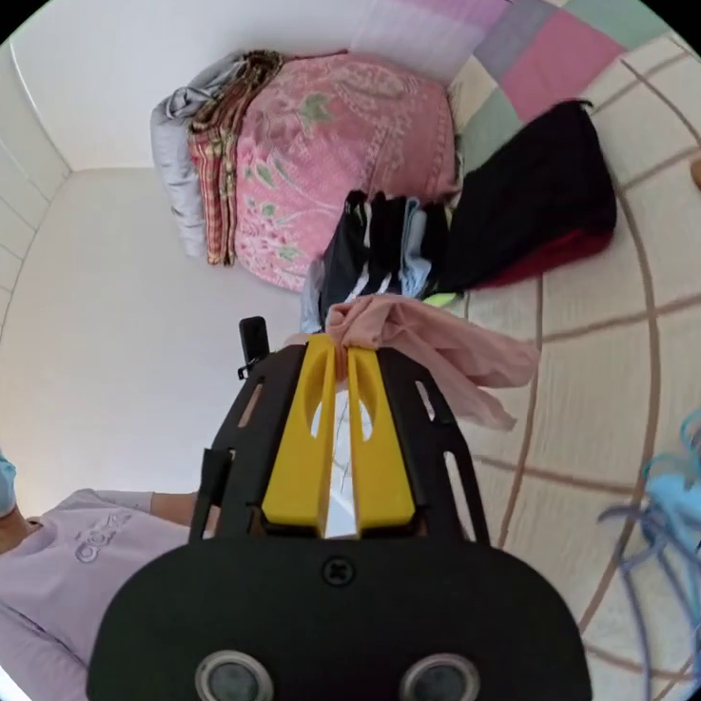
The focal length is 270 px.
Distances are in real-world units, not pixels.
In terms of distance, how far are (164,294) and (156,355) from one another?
0.980ft

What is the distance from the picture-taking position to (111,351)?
961mm

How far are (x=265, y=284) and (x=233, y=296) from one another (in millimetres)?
175

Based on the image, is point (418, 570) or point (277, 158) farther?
point (277, 158)

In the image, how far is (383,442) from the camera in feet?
0.25

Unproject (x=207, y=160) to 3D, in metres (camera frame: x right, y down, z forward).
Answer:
(-0.435, -0.600, 0.642)

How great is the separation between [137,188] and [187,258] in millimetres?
618

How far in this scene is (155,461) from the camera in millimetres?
976

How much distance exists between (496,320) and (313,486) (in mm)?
464

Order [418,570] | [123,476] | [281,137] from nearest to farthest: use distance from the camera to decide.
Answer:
[418,570] < [281,137] < [123,476]

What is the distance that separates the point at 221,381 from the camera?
1.16 meters

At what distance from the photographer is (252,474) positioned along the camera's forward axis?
6.4 cm

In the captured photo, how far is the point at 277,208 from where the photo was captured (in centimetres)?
78.8

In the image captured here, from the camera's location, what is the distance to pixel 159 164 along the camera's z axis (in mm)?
660

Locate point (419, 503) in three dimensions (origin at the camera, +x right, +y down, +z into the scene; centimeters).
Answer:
(1.8, 3.8, 5.9)

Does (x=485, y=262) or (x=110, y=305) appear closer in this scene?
(x=485, y=262)

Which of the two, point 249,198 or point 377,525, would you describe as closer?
point 377,525

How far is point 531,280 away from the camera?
1.195 ft

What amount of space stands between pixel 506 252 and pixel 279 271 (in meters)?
1.04

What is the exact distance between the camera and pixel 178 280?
1.14 m

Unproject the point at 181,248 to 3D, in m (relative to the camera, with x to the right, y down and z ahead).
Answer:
(-0.859, -0.535, 1.156)

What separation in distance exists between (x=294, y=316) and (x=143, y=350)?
77.1cm

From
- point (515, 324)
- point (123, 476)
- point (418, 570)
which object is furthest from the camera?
point (123, 476)
